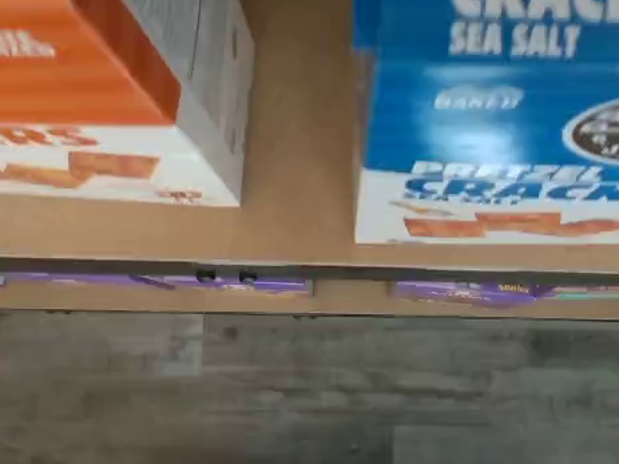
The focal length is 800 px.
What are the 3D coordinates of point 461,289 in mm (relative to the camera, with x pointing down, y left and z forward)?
(57, -150, 787)

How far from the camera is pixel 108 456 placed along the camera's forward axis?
1045 millimetres

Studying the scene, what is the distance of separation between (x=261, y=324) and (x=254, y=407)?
10.5 cm

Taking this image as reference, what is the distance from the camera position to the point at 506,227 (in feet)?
0.955

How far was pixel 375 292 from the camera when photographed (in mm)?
982

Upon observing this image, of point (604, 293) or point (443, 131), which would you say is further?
point (604, 293)

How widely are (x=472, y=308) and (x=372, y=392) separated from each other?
0.176m

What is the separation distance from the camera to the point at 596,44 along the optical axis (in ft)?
0.437

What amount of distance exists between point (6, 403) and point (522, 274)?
863mm

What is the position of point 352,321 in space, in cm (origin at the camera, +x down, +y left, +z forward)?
(11.6, -5.6, 104.7)

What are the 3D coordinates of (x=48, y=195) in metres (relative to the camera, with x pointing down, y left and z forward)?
(-0.015, 0.109, 0.349)

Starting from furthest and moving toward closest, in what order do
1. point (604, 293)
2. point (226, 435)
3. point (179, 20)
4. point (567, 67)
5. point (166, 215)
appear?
point (226, 435) > point (604, 293) > point (166, 215) > point (179, 20) > point (567, 67)

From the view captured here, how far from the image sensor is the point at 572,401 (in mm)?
1014

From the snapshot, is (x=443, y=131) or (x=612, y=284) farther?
(x=612, y=284)

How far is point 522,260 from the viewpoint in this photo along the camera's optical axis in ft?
1.101

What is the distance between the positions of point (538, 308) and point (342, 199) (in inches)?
27.37

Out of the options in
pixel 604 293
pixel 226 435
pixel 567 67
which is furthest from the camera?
pixel 226 435

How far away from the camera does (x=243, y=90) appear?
32.4cm

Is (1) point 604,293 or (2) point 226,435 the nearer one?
(1) point 604,293

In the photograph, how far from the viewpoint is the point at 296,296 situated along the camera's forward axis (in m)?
0.971

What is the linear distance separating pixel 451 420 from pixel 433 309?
0.510ft

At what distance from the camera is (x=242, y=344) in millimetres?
1052

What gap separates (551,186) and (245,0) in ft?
0.603
